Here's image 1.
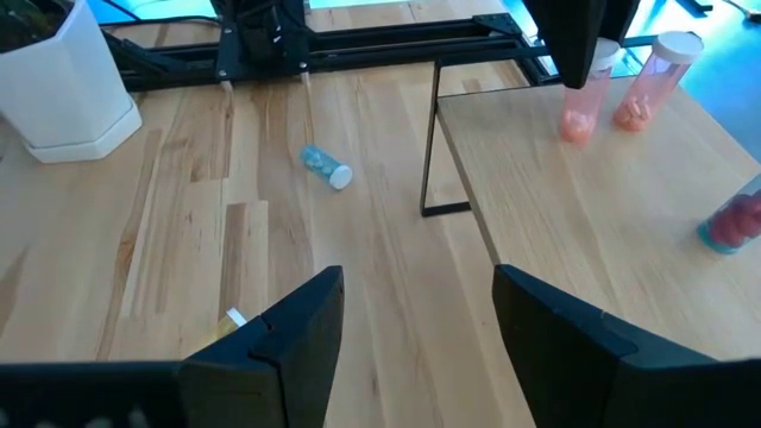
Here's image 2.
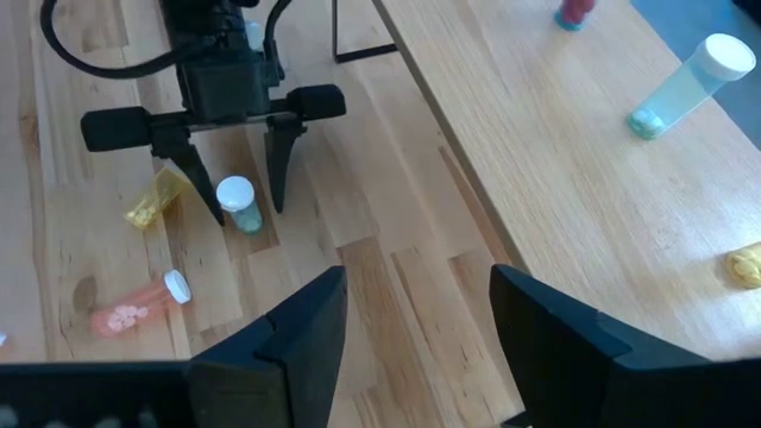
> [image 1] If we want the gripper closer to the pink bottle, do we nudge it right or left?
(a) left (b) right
b
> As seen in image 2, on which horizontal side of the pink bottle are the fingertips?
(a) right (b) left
a
